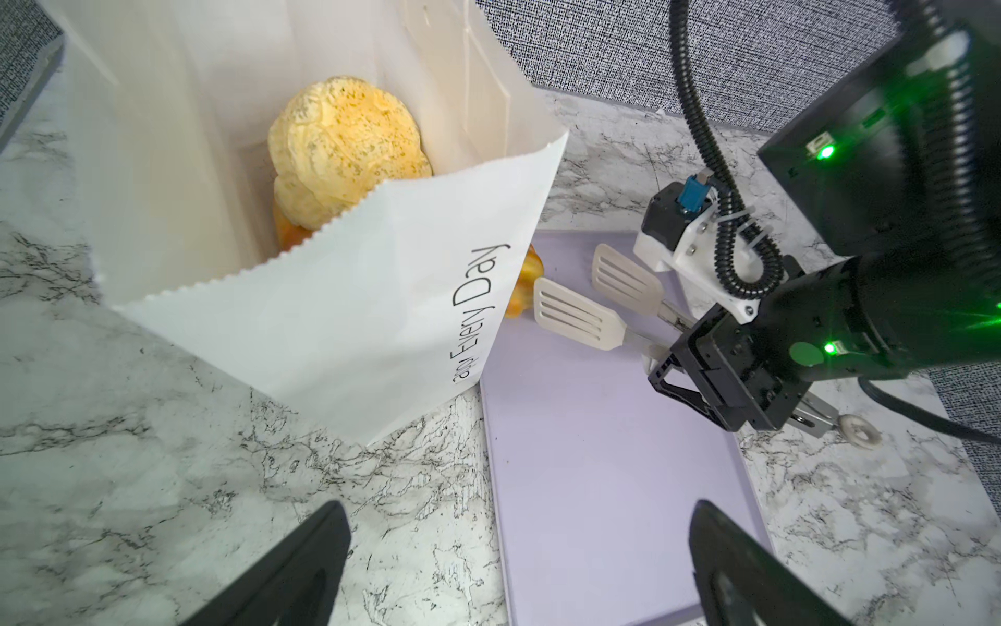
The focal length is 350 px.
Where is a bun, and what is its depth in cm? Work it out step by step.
Location: (342, 147)
Endpoints: (274, 180), (408, 111)
Apparent span = √((408 - 274)² + (180 - 111)²) = 151 px
Actual span ≈ 8.4 cm
Depth = focal length · actual span / apparent span = 350 · 8.4 / 151 = 19.5 cm
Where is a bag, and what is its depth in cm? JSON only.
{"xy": [353, 303], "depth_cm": 10.6}
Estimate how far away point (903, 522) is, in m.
0.401
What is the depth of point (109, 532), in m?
0.246
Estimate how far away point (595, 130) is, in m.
0.533
